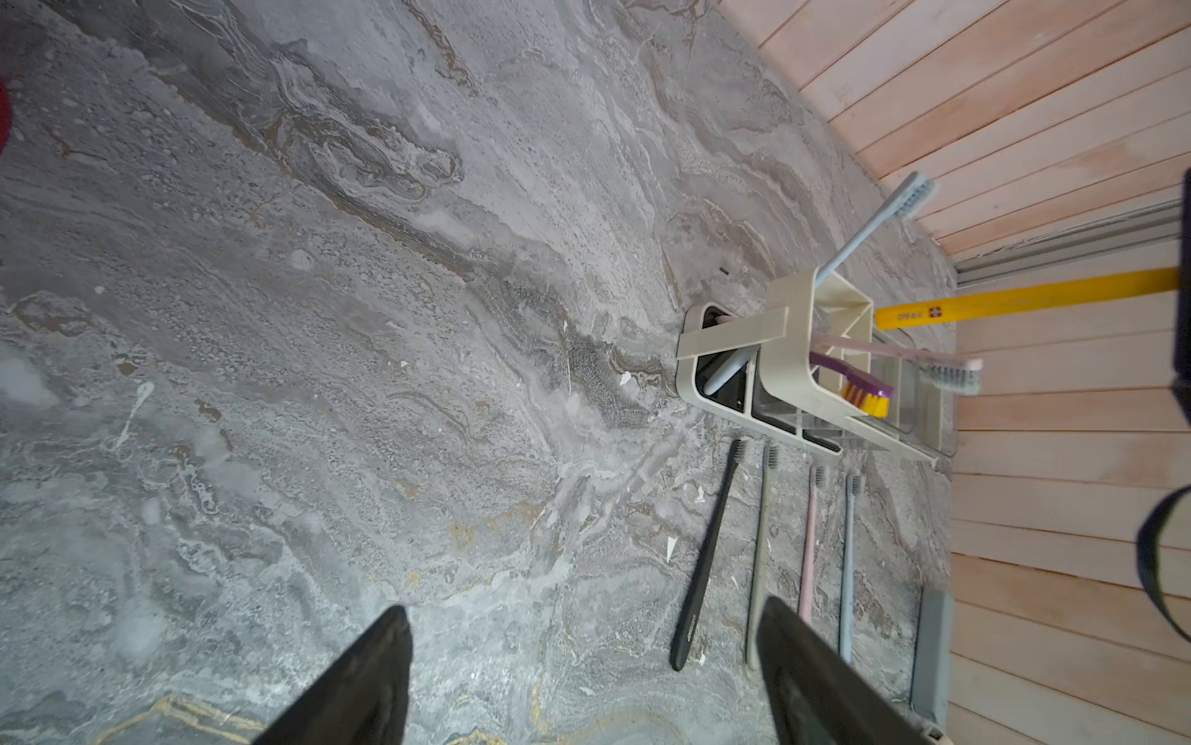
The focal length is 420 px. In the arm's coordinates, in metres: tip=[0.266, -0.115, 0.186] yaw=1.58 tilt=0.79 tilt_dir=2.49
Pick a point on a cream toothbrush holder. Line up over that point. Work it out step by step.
Cream toothbrush holder: pixel (729, 332)
Going straight down, the gripper lands at: (429, 509)
Gap right in the image ≈ 0.194 m
Gap up in the image ≈ 0.108 m
Image right, in the arm's axes = (cos(yaw), sin(yaw)) = (cos(1.58), sin(1.58)) = (-0.009, 1.000)
Image up, in the arm's axes = (-sin(yaw), cos(yaw)) = (-1.000, -0.009)
Move = gap right × image right + gap up × image up = 0.194 × (-0.009, 1.000) + 0.108 × (-1.000, -0.009) = (-0.110, 0.193) m
Target = tip + move = (0.266, -0.115) + (-0.110, 0.193) = (0.156, 0.078) m
Distance to move = √((-0.110)² + 0.193²) = 0.222 m
Lined up already (within 0.02 m)? 0.222 ≥ 0.02, so no
